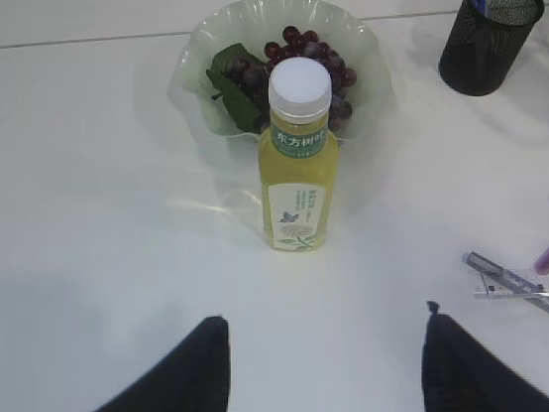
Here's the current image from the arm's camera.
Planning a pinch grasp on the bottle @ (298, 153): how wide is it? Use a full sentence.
Side to side, the width of the bottle @ (298, 153) is about 0.059 m.
